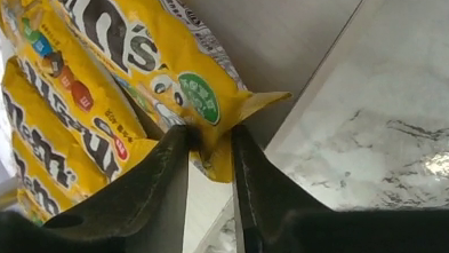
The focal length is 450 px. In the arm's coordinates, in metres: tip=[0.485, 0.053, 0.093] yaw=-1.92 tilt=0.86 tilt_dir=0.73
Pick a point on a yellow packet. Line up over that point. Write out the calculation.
Yellow packet: at (160, 52)
Spot straight below the gripper: (337, 61)
Offset right in the image ≈ -0.005 m
Offset up in the image ≈ 0.033 m
Image right, in the arm's axes = (cos(yaw), sin(yaw)) = (cos(-1.92), sin(-1.92)) = (-0.342, -0.940)
Image up, in the arm's axes = (-sin(yaw), cos(yaw)) = (0.940, -0.342)
Move = offset right · image right + offset up · image up = -0.005 · (-0.342, -0.940) + 0.033 · (0.940, -0.342) = (0.033, -0.007) m
Target = tip + move = (0.485, 0.053) + (0.033, -0.007) = (0.518, 0.046) m
Distance to move = √(0.033² + (-0.007)²) = 0.034 m
Already lined up (within 0.02 m)? 0.034 ≥ 0.02, so no
